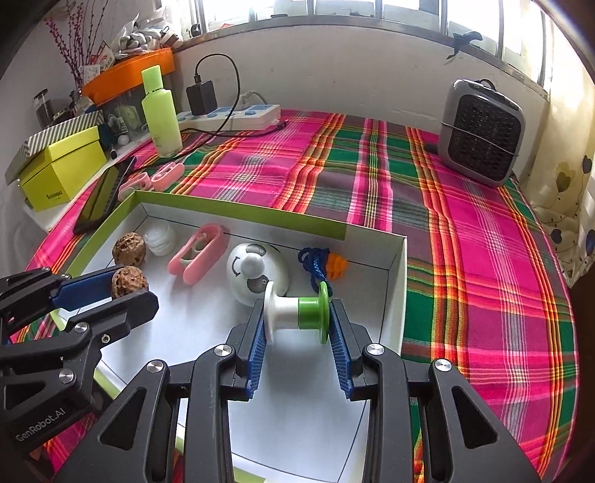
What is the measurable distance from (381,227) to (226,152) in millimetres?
217

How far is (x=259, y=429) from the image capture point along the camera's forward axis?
3.64 inches

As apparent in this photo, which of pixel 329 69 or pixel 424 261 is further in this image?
pixel 329 69

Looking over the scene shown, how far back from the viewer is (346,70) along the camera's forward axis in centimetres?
36.1

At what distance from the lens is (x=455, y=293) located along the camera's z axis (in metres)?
0.13

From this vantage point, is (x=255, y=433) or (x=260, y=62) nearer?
(x=255, y=433)

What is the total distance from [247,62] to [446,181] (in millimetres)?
495

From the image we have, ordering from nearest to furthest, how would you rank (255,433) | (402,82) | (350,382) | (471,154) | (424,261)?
(350,382)
(255,433)
(424,261)
(471,154)
(402,82)

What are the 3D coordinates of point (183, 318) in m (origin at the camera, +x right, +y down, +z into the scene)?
(-0.075, 0.046, 0.136)

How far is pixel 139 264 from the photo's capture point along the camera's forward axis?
0.544 feet

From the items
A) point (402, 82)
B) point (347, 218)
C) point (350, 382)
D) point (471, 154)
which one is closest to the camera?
point (350, 382)

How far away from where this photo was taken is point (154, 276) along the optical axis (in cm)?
15.8

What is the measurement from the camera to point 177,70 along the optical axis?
16.39 inches

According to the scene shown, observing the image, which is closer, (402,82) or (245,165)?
(245,165)

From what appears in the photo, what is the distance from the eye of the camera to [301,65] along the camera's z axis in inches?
14.88

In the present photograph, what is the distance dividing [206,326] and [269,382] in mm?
53

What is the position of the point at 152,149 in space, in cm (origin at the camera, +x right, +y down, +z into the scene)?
(-27.2, -18.9, 34.3)

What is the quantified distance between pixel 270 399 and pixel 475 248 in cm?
20.2

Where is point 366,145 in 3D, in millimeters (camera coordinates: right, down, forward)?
(98, -145, 284)

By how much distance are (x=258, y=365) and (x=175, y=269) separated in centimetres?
10.2

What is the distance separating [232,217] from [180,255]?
0.05 meters

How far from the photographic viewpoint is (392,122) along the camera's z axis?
412 mm

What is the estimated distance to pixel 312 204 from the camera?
7.96 inches
